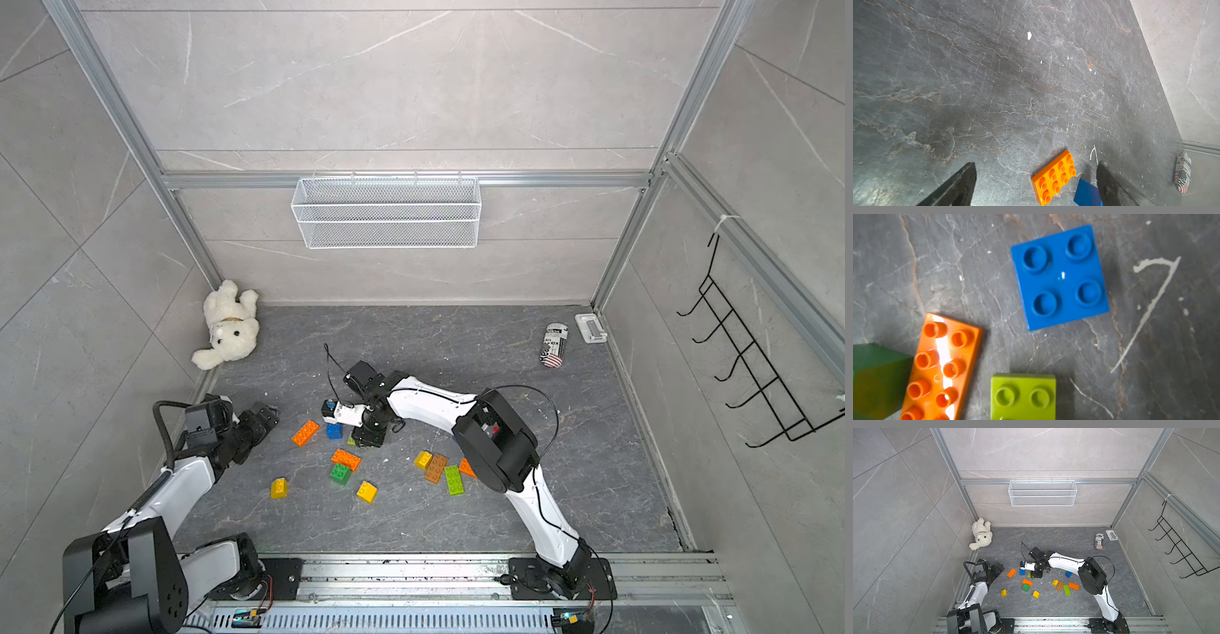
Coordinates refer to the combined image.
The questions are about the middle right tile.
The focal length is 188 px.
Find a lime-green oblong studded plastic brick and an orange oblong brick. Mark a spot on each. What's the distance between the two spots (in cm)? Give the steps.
Lime-green oblong studded plastic brick: at (1023, 406), depth ≈ 8.6 cm
Orange oblong brick: at (941, 377), depth ≈ 10.5 cm
Difference in the image plane ≈ 4.7 cm
Depth difference = 10.5 - 8.6 = 1.9 cm
Distance = √(difference in the image plane² + depth difference²) = √(4.7² + 1.9²) = 5.1 cm
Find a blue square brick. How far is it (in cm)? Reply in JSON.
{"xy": [1059, 277], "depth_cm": 7.2}
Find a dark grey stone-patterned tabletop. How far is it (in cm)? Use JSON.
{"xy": [1202, 336], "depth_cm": 10.1}
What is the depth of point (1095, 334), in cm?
10.5
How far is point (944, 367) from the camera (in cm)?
10.0
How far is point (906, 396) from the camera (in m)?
0.107
